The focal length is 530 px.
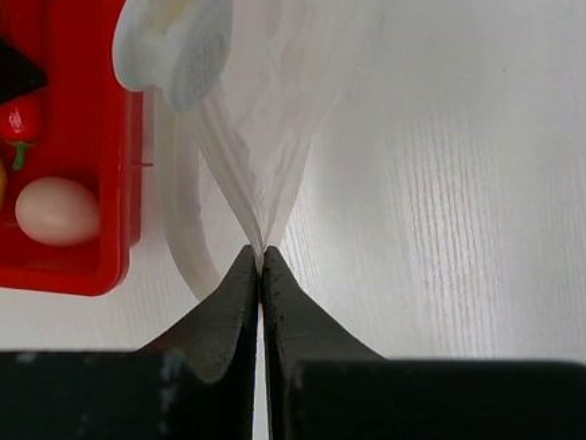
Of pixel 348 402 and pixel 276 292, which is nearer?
pixel 348 402

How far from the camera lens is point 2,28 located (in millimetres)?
349

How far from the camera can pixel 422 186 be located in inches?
13.73

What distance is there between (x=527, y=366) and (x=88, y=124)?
37.1 centimetres

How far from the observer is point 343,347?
0.276 ft

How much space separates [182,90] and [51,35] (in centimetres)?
29.3

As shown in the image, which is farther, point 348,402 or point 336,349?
point 336,349

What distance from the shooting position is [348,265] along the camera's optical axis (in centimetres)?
36.0

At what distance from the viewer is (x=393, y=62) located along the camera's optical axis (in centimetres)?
34.0

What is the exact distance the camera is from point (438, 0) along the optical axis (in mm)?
333

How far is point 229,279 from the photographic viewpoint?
123 millimetres

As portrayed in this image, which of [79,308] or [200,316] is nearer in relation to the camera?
[200,316]

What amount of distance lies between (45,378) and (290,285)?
0.288 feet

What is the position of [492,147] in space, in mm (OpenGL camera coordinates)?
(127, 46, -342)

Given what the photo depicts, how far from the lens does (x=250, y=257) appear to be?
0.470ft

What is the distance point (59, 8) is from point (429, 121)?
0.859ft

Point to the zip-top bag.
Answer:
[289, 45]

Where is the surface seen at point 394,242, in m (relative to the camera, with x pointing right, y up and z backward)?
(0.067, -0.015, -0.355)
